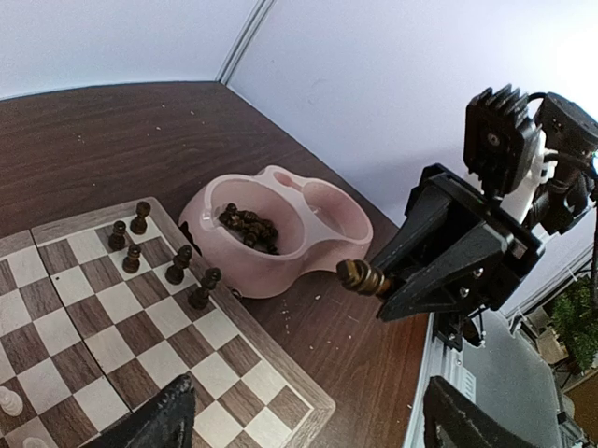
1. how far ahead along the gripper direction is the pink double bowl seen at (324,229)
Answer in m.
0.312 m.
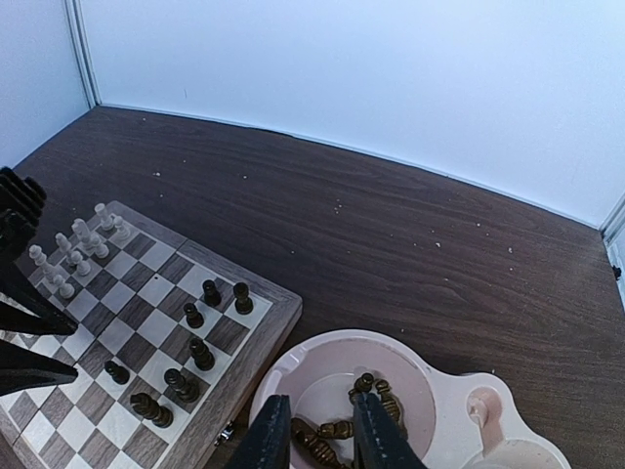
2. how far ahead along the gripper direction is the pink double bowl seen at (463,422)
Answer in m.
0.067 m.
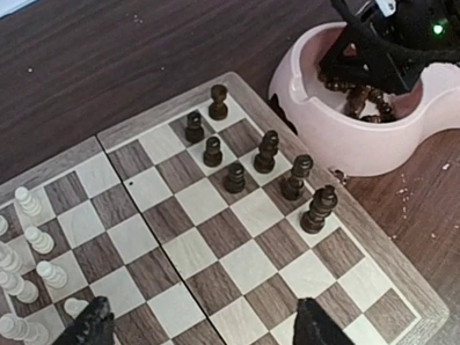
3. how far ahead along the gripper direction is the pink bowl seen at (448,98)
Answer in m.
0.237 m.
